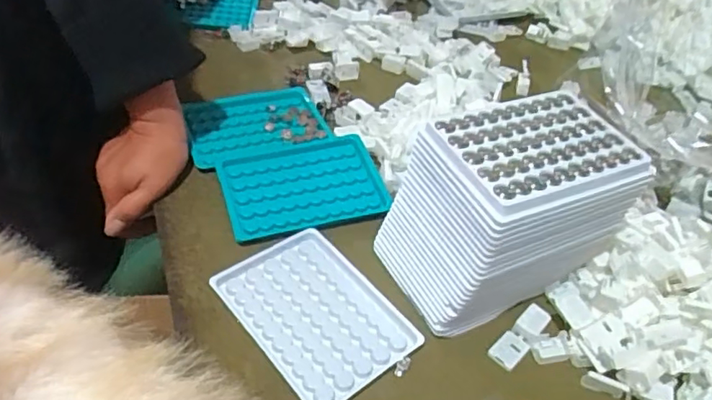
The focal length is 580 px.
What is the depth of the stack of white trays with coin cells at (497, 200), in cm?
40.8
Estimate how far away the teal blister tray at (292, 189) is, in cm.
49.9
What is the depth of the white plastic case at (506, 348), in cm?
40.4
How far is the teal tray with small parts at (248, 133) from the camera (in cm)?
56.1
